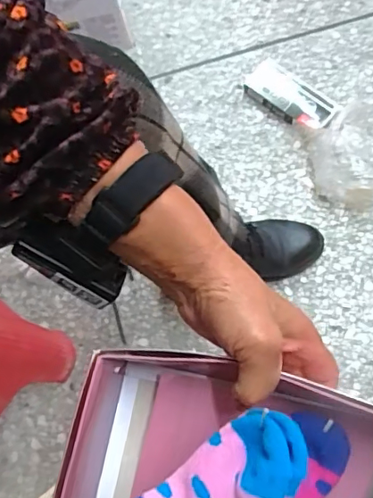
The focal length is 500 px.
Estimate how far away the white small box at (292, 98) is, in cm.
88.5
